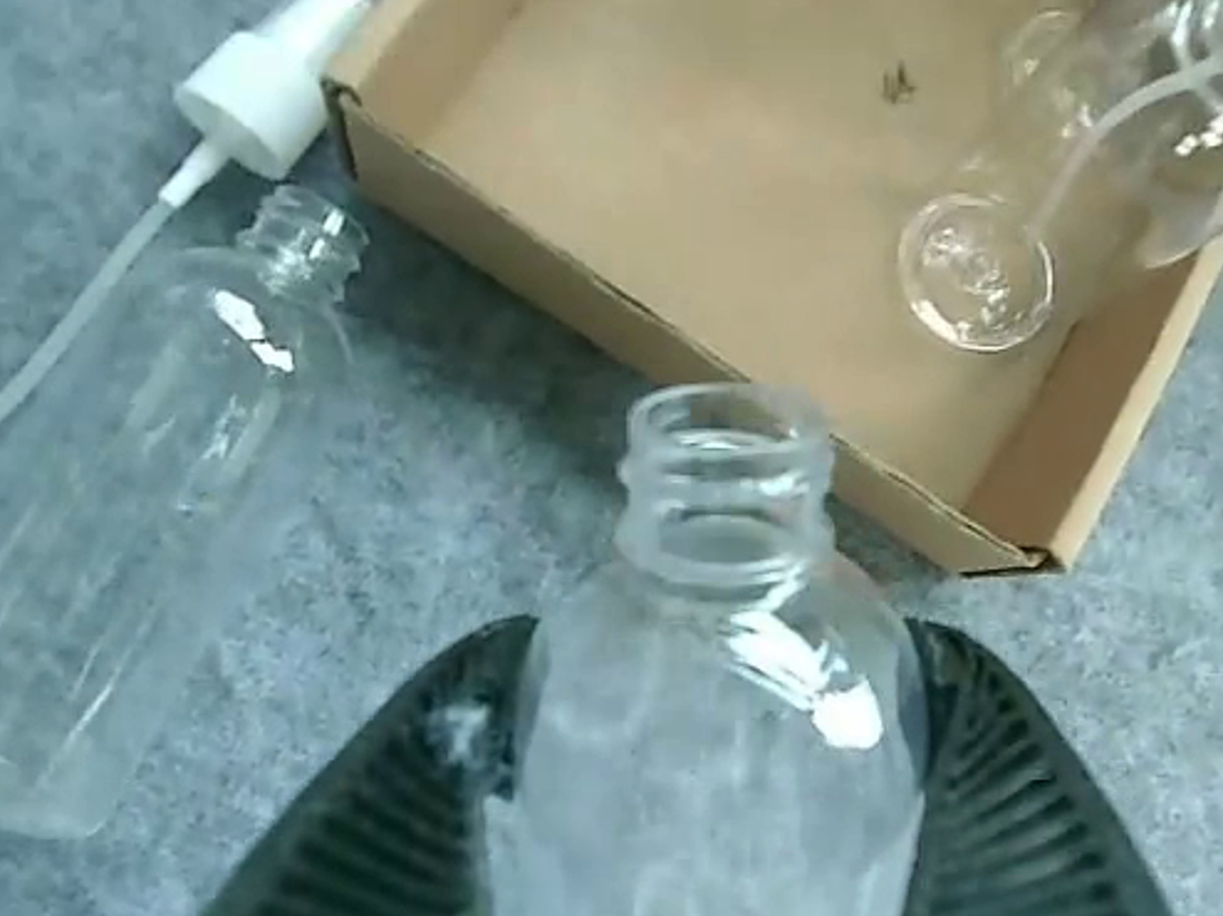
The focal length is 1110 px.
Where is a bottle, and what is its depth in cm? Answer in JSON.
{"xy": [100, 535], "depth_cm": 20.0}
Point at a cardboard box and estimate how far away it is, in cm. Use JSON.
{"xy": [617, 97], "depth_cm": 23.9}
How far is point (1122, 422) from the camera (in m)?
0.208
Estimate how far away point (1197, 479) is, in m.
0.257
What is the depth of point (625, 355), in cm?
22.3
